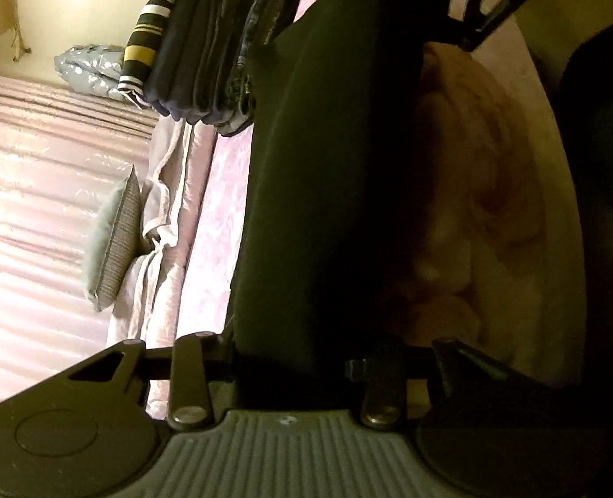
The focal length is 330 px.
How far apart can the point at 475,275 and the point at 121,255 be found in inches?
34.38

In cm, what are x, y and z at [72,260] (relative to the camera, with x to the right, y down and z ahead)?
(-130.1, 7.2, 148.8)

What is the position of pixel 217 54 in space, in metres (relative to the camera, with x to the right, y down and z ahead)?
(-0.162, -0.364, 0.519)

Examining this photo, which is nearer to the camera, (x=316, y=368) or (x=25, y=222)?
(x=316, y=368)

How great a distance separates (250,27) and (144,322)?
2.381ft

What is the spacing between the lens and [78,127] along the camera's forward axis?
5.082 feet

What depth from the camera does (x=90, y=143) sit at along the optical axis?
1609 millimetres

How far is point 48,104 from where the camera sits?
1.416 meters

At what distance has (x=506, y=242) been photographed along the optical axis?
0.659 feet

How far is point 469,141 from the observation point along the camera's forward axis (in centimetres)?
19.9

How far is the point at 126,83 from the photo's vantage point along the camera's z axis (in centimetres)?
48.4

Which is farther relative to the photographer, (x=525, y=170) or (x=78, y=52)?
(x=78, y=52)

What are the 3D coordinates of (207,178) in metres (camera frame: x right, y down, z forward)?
(-0.285, -0.204, 0.902)

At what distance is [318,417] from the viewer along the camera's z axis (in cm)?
6.3

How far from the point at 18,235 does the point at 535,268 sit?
6.899 feet

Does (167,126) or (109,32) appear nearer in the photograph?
(167,126)

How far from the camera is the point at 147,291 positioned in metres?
0.780

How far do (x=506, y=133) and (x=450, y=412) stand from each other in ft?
0.843

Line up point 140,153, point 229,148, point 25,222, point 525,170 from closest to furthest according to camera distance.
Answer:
point 525,170 < point 229,148 < point 25,222 < point 140,153

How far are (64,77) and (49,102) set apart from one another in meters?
0.184

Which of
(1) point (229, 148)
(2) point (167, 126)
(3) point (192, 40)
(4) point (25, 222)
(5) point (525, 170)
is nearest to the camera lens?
(5) point (525, 170)

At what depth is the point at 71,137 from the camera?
5.023 ft

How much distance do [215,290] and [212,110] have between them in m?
0.330
